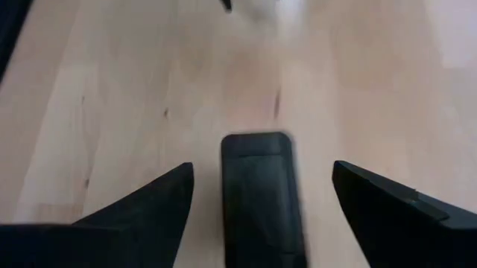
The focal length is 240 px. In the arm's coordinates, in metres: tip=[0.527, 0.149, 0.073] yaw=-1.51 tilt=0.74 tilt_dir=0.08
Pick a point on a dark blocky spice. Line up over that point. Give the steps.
Dark blocky spice: at (259, 189)
Spot straight below the gripper: (261, 175)
Offset right in the image: about -0.003 m
Offset up in the image: about -0.010 m
Image right, in the arm's axes = (cos(yaw), sin(yaw)) = (cos(-1.51), sin(-1.51)) = (0.061, -0.998)
Image up, in the arm's axes = (-sin(yaw), cos(yaw)) = (0.998, 0.061)
Move = offset right * image right + offset up * image up = -0.003 * (0.061, -0.998) + (-0.010) * (0.998, 0.061) = (-0.010, 0.002) m
New position = tip + move = (0.527, 0.149) + (-0.010, 0.002) = (0.517, 0.151) m
Distance to move = sqrt((-0.010)^2 + 0.002^2) = 0.010 m
Already lined up (within 0.02 m)? 0.010 < 0.02, so yes
